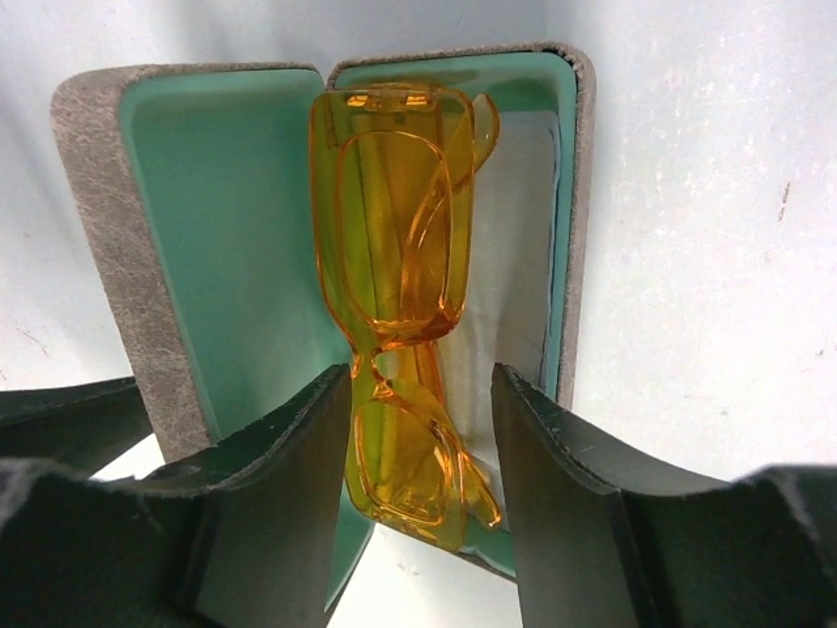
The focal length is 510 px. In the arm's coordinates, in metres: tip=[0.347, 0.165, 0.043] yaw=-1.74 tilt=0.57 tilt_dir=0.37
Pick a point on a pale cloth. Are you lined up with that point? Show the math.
Pale cloth: at (523, 262)
Spot straight below the gripper: (426, 356)
Gap right in the picture ≈ 0.026 m
Gap up in the picture ≈ 0.031 m
Picture right, in the arm's axes = (cos(yaw), sin(yaw)) = (cos(-1.74), sin(-1.74)) = (-0.168, -0.986)
Picture up, in the arm's axes = (-sin(yaw), cos(yaw)) = (0.986, -0.168)
Move = gap right × picture right + gap up × picture up = 0.026 × (-0.168, -0.986) + 0.031 × (0.986, -0.168) = (0.026, -0.031) m
Target = tip + move = (0.347, 0.165) + (0.026, -0.031) = (0.373, 0.134) m
Distance to move = √(0.026² + (-0.031)²) = 0.040 m
Lined up (within 0.02 m)? 0.040 ≥ 0.02, so no
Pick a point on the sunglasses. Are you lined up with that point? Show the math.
Sunglasses: at (392, 236)
Spot straight below the gripper: (426, 356)
Gap right in the picture ≈ -0.007 m
Gap up in the picture ≈ 0.039 m
Picture right, in the arm's axes = (cos(yaw), sin(yaw)) = (cos(-1.74), sin(-1.74)) = (-0.168, -0.986)
Picture up, in the arm's axes = (-sin(yaw), cos(yaw)) = (0.986, -0.168)
Move = gap right × picture right + gap up × picture up = -0.007 × (-0.168, -0.986) + 0.039 × (0.986, -0.168) = (0.040, 0.000) m
Target = tip + move = (0.347, 0.165) + (0.040, 0.000) = (0.387, 0.165) m
Distance to move = √(0.040² + 0.000²) = 0.040 m
Lined up (within 0.02 m)? 0.040 ≥ 0.02, so no
